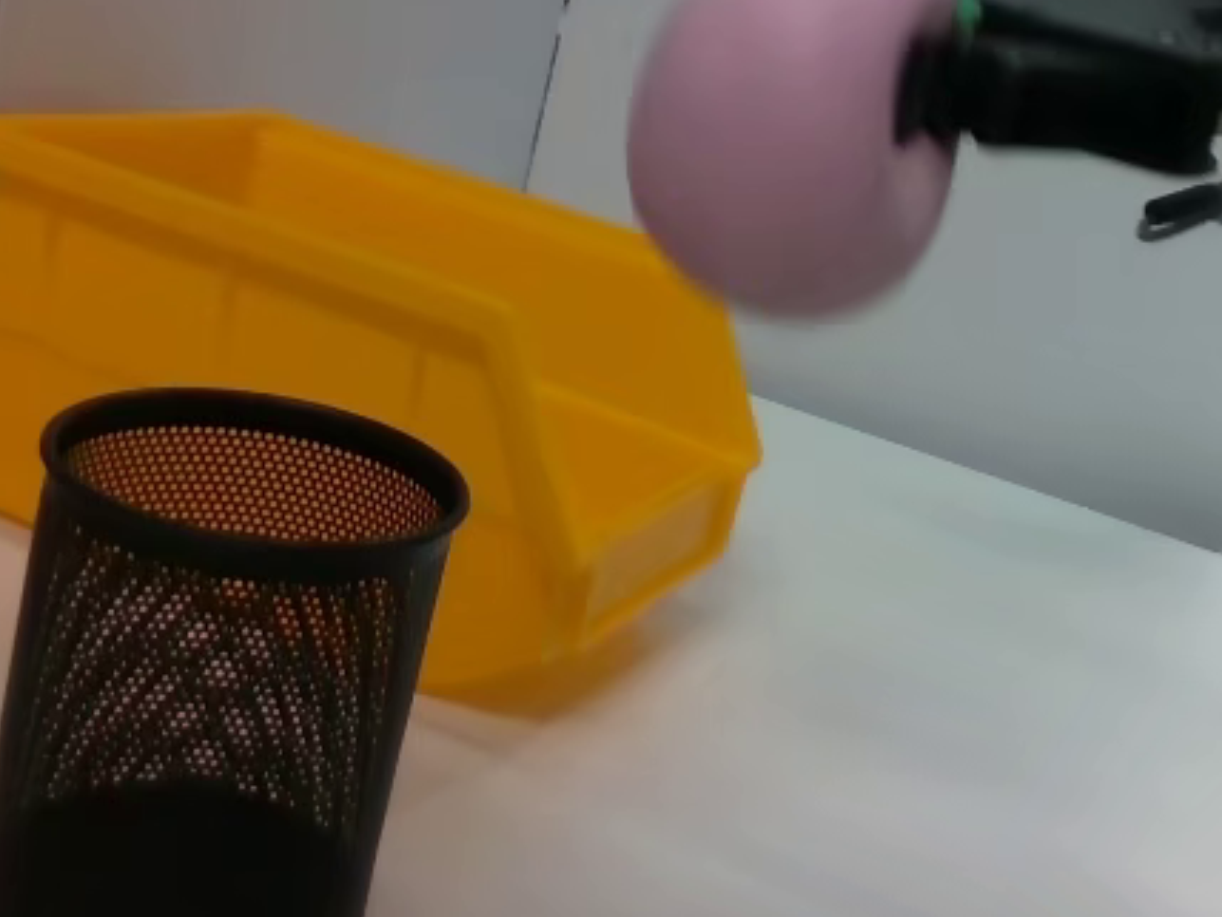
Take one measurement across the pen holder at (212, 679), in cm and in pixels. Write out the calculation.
Real span: about 7.7 cm
Opposite edges: (10, 659), (407, 720)
Apparent span = sqrt((407 - 10)^2 + (720 - 659)^2) = 402 px
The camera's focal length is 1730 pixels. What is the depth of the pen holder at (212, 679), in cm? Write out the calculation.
Distance = focal length * real span / apparent span = 1730 * 7.7 / 402 = 33.1 cm
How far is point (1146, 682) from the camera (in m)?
0.64
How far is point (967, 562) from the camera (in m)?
0.72
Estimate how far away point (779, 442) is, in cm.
81.9
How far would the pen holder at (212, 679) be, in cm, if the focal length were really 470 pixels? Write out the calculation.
Distance = focal length * real span / apparent span = 470 * 7.7 / 402 = 9.0 cm
